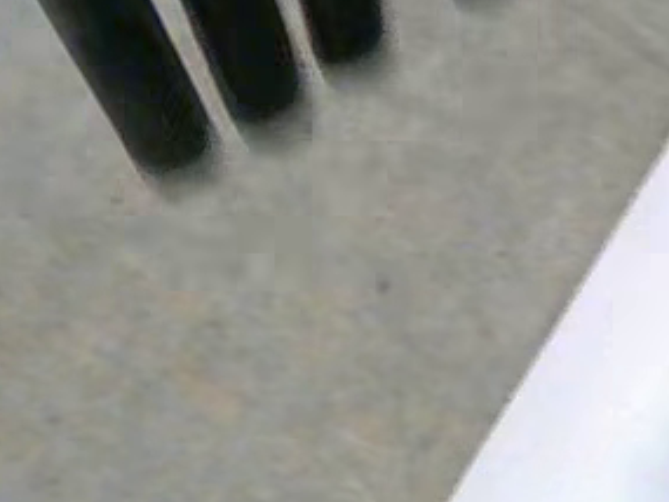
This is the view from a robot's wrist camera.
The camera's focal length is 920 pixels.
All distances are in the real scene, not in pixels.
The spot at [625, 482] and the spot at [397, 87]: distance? I get 27.7 cm.
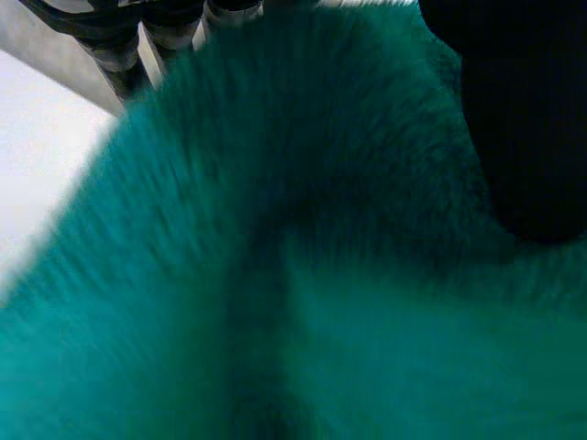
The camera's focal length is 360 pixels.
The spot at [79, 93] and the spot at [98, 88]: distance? I get 2.4 cm.
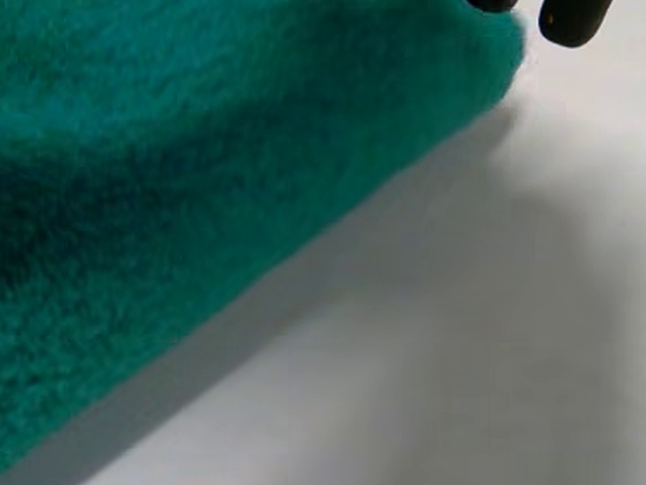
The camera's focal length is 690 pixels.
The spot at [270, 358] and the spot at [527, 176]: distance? I get 10.5 cm.
